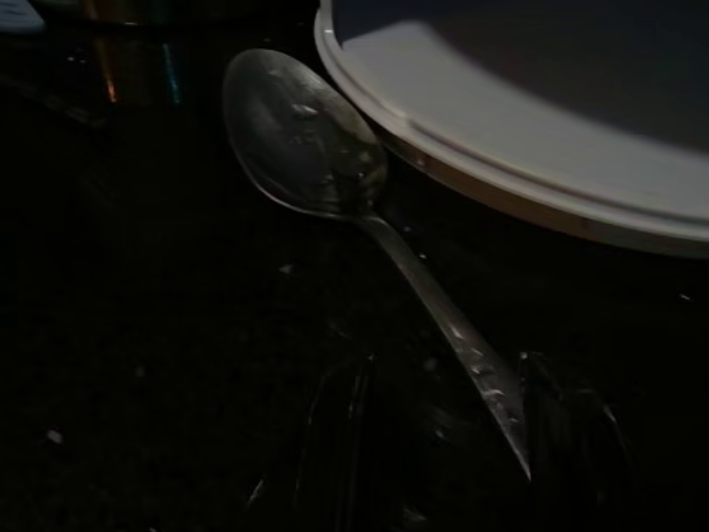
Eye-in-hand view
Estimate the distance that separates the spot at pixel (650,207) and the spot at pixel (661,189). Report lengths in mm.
7 mm

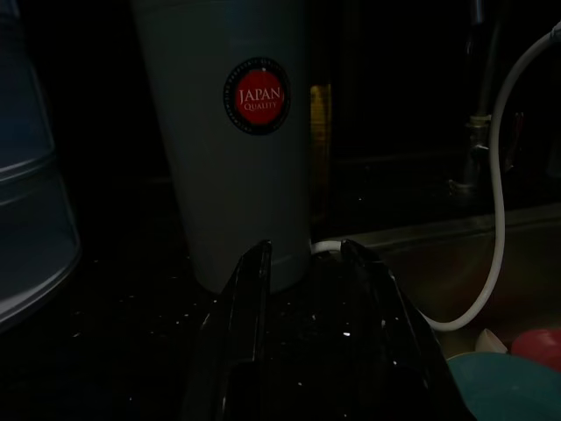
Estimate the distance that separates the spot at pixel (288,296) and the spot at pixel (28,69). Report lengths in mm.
277 mm

